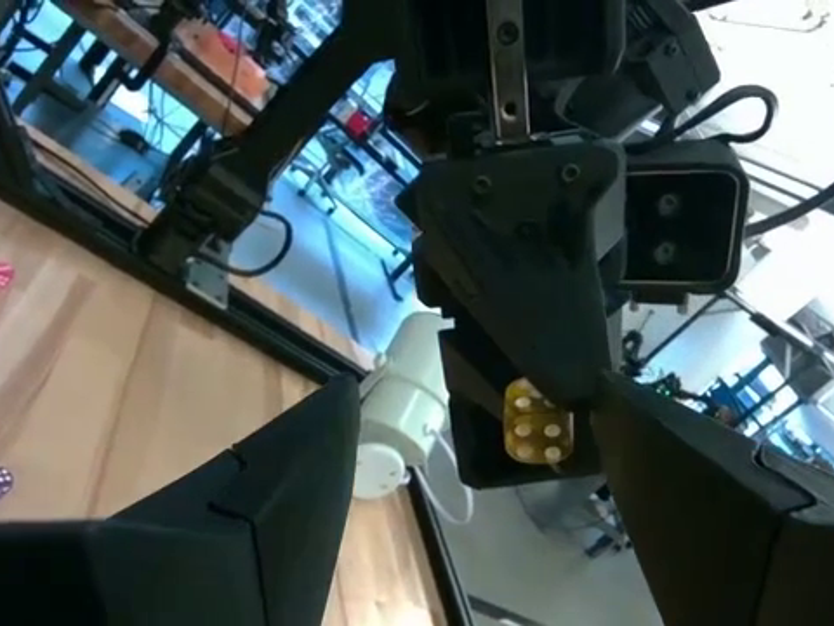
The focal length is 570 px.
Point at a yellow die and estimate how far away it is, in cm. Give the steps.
Location: (539, 426)
Edges: (537, 390), (537, 465)
Size in pixels = 465 - 390 = 75 px
True size ≈ 1.5 cm
Depth = focal length * true size / size in pixels = 570 * 1.5 / 75 = 11.4 cm
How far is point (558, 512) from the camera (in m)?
3.55
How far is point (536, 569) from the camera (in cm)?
295.0
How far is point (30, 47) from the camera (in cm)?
238.5
